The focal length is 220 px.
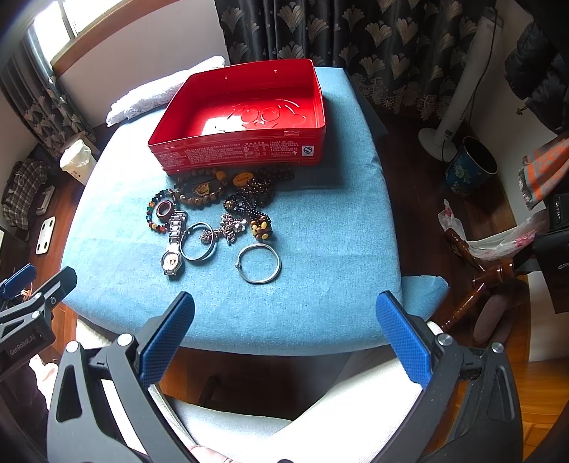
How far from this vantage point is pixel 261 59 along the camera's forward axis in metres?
0.764

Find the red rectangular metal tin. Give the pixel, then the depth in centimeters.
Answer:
[242, 141], 25.5 centimeters

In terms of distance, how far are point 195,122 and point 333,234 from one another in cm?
33.1

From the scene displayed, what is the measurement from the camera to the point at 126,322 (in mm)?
219

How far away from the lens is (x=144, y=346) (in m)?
0.062

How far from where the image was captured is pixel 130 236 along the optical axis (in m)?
0.270

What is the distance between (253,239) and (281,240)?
0.033 meters

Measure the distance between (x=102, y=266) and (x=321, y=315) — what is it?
325 millimetres

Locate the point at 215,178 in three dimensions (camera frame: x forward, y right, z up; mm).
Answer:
(296, -97, 76)

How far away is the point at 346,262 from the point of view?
0.773ft

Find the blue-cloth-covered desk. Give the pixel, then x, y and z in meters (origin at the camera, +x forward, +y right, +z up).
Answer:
(320, 249), at (0.245, 0.041, -0.020)

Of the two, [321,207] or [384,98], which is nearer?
[321,207]

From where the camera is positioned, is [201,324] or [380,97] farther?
[380,97]

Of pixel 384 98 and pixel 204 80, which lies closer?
pixel 204 80

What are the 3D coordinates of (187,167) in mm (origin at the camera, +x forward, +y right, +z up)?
(295, -145, 95)

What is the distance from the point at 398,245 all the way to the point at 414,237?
0.291 feet

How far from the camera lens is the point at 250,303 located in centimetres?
22.3

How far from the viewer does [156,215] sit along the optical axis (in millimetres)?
283

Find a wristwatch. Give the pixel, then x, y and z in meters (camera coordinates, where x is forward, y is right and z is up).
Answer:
(171, 261), at (0.242, -0.138, -0.036)

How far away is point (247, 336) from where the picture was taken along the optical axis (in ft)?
0.685
